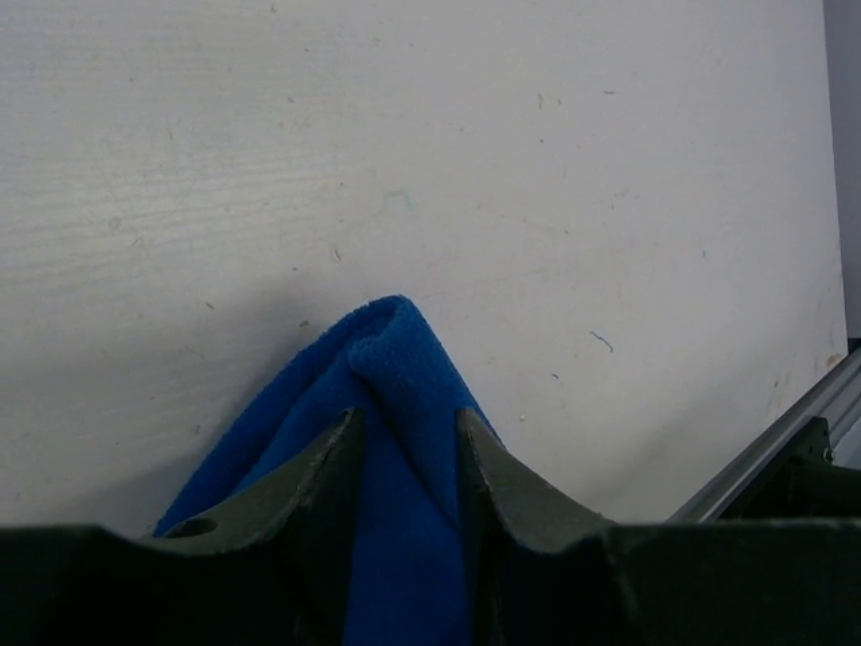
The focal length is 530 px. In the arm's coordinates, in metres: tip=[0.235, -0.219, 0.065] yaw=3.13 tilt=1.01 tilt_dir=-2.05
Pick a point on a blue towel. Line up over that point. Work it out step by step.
Blue towel: at (381, 362)
Where the gripper would land: (355, 401)
Gap right in the picture ≈ 0.004 m
Gap up in the picture ≈ 0.014 m
Picture right, in the arm's axes = (cos(yaw), sin(yaw)) = (cos(3.13), sin(3.13)) = (-1.000, 0.012)
Picture up, in the arm's axes = (-sin(yaw), cos(yaw)) = (-0.012, -1.000)
Move = gap right * picture right + gap up * picture up = 0.004 * (-1.000, 0.012) + 0.014 * (-0.012, -1.000) = (-0.004, -0.014) m
Target = tip + move = (0.235, -0.219) + (-0.004, -0.014) = (0.231, -0.233) m
Distance to move = sqrt((-0.004)^2 + (-0.014)^2) = 0.015 m
Lined up already (within 0.02 m)? 0.015 < 0.02, so yes
